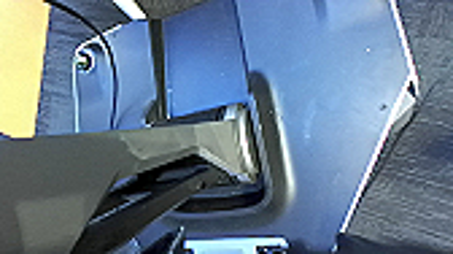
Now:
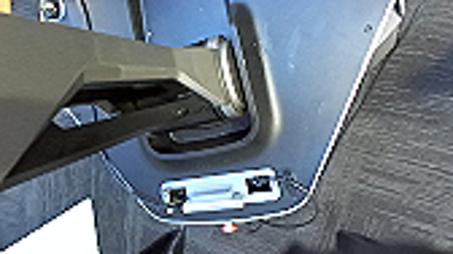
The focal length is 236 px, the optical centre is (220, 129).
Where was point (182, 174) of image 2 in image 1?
[192, 234]
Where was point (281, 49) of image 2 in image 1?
[298, 119]
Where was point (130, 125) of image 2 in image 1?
[152, 213]
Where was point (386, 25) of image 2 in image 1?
[402, 103]
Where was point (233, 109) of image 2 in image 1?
[247, 176]
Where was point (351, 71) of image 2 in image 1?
[368, 146]
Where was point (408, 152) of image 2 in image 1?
[428, 222]
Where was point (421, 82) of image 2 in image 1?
[438, 150]
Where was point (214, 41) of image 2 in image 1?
[233, 109]
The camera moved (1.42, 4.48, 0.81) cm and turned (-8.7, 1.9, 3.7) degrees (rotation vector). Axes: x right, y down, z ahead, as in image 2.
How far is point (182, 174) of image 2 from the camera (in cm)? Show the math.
In image 1: (192, 234)
Lens distortion: small
With the camera's turn undone = (192, 234) rotated by (8.7, -1.9, -3.7) degrees = (191, 196)
Disparity in y = 196 − 174 = 22 px
Pixels from centre = 196 − 129 = 67 px
Depth = (focal length × move down − pixels from centre × move ahead) / disparity = (236 × 4.48 − 67 × 0.81) / 22 = (1057.28 − 54.27) / 22 = 1003.01 / 22 = 45.6 cm
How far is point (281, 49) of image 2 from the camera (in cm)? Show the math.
In image 1: (298, 119)
Lens distortion: small
With the camera's turn undone = (298, 119) rotated by (8.7, -1.9, -3.7) degrees = (289, 78)
Disparity in y = 78 − 49 = 29 px
Pixels from centre = 78 − 129 = -51 px
Depth = (focal length × move down − pixels from centre × move ahead) / disparity = (236 × 4.48 − (-51) × 0.81) / 29 = (1057.28 − (-41.31)) / 29 = 1098.59 / 29 = 37.9 cm
